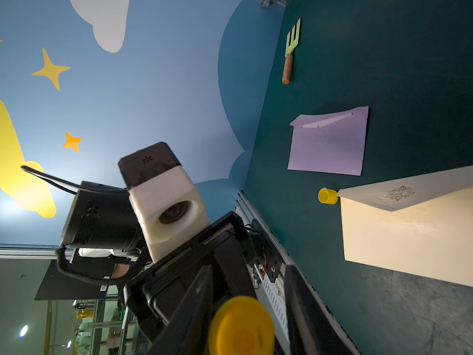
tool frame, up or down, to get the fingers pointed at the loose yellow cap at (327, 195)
Down
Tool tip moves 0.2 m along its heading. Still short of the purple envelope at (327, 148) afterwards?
Yes
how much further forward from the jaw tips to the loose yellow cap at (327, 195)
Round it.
0.24 m
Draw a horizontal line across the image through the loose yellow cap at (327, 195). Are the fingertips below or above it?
Below
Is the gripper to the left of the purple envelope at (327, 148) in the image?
Yes
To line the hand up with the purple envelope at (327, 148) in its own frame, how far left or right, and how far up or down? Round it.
Right 0.16 m, down 0.06 m
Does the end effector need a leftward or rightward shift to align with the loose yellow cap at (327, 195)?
Right
